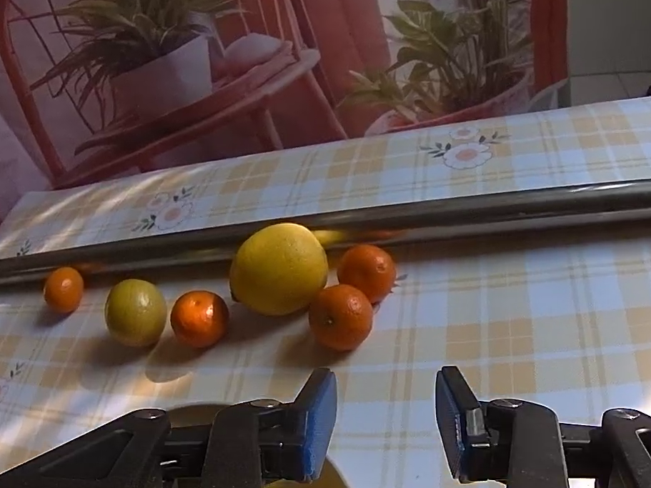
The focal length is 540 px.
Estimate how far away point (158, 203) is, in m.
0.49
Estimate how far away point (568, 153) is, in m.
0.40
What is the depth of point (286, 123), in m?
0.79
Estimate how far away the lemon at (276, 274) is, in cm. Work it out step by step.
Real size ≈ 6.2 cm
Opposite edges: (254, 311), (305, 228)
Apparent size = sqrt((305 - 254)^2 + (311 - 228)^2) = 97 px
Depth = focal length * real size / apparent size = 540 * 6.2 / 97 = 34.5 cm
